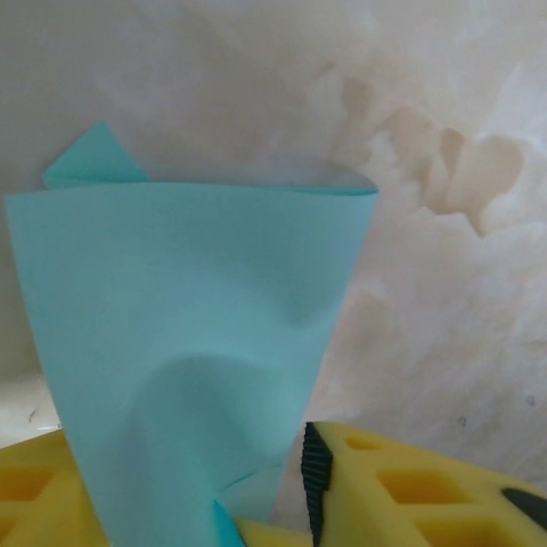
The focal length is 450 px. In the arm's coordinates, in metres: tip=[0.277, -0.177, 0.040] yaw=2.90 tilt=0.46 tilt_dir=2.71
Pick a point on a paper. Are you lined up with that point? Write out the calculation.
Paper: pixel (182, 302)
Spot straight below the gripper: (170, 362)
Offset right in the picture ≈ -0.001 m
Offset up in the picture ≈ 0.025 m
Picture right, in the arm's axes = (cos(yaw), sin(yaw)) = (cos(2.90), sin(2.90)) = (-0.971, 0.239)
Picture up, in the arm's axes = (-sin(yaw), cos(yaw)) = (-0.239, -0.971)
Move = offset right · picture right + offset up · picture up = -0.001 · (-0.971, 0.239) + 0.025 · (-0.239, -0.971) = (-0.005, -0.025) m
Target = tip + move = (0.277, -0.177) + (-0.005, -0.025) = (0.272, -0.202) m
Length of the move = √((-0.005)² + (-0.025)²) = 0.025 m
Lined up (within 0.02 m)? 0.025 ≥ 0.02, so no
